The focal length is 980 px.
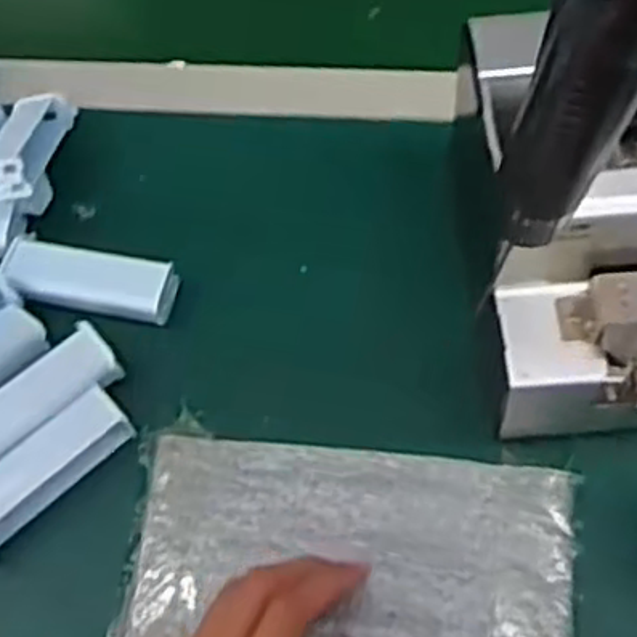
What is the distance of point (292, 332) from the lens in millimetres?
582

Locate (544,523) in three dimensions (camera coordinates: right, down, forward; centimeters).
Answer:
(11.9, 10.7, 53.1)

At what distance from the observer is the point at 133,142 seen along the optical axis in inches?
26.30

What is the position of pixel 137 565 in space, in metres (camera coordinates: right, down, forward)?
(-0.095, 0.129, 0.535)

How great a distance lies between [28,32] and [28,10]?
56mm

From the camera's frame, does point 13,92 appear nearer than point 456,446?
No

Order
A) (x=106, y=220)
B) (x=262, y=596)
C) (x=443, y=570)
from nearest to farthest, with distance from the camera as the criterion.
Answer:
(x=262, y=596) → (x=443, y=570) → (x=106, y=220)

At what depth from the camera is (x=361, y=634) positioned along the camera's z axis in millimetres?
510

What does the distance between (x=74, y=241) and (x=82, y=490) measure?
0.169 meters

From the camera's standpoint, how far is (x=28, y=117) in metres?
0.637

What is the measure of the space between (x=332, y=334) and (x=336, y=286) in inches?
1.28

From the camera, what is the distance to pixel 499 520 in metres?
0.533

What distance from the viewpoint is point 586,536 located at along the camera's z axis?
526 millimetres

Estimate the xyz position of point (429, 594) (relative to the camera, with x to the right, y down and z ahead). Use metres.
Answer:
(0.056, 0.139, 0.516)

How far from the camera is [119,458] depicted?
22.52 inches

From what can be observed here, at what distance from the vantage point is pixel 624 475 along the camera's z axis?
53.2 centimetres

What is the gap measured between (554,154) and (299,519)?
0.896ft

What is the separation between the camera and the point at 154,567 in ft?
1.750

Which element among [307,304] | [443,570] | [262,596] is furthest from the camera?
[307,304]

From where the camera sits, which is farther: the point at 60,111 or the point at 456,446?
the point at 60,111

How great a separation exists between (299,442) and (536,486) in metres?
0.132

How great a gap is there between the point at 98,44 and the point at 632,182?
201.1 centimetres

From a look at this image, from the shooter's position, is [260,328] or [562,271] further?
[260,328]
